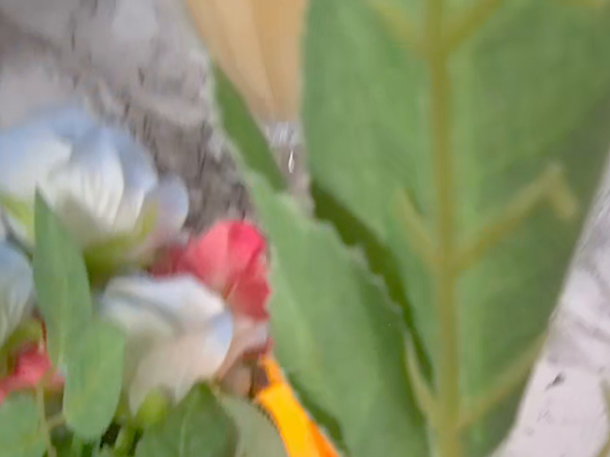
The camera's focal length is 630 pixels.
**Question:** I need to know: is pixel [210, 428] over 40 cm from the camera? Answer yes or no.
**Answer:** No.

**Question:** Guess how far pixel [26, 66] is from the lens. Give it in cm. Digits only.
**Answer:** 47.1

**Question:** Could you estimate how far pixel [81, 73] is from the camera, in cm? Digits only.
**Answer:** 46.6

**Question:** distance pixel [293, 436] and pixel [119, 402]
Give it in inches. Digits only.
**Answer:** 2.5

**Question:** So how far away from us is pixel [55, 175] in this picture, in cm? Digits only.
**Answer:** 25.9

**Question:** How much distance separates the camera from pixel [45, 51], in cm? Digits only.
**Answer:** 47.8

